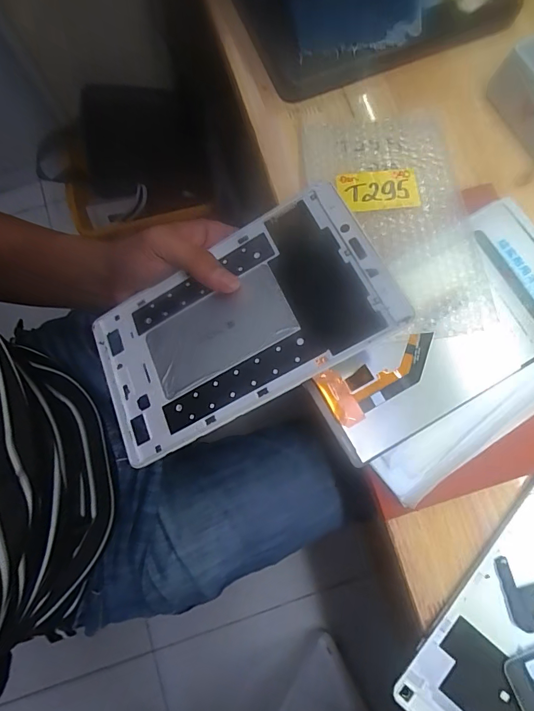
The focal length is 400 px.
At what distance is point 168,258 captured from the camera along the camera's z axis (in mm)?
276

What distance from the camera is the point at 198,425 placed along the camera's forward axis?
266mm

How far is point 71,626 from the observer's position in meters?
0.443

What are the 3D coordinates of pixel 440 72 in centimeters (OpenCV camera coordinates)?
(16.9, -27.6, 39.4)

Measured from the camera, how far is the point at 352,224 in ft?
0.866

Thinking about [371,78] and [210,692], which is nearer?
[371,78]

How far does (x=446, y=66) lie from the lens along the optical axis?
0.395 metres

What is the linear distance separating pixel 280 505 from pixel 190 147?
29.28 inches

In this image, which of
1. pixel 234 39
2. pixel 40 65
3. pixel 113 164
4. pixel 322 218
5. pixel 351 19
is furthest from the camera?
pixel 113 164

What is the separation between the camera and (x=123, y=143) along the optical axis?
86.5 centimetres

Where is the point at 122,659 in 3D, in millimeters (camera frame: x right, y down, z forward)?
(-328, 691, 916)

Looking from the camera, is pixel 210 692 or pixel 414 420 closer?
pixel 414 420

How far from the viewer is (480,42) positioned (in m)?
0.402

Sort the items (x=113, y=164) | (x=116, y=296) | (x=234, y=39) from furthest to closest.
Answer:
(x=113, y=164) → (x=234, y=39) → (x=116, y=296)

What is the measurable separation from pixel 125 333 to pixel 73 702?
3.506 ft

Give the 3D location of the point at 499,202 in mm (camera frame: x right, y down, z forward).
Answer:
(206, -135, 358)

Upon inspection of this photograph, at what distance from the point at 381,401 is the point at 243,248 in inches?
6.28

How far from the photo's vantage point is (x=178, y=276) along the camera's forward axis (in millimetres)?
296

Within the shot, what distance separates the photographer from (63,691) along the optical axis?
921 mm

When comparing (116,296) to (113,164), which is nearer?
(116,296)

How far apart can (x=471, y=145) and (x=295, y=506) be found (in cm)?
40.5

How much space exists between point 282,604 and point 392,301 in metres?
0.955

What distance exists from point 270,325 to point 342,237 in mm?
74
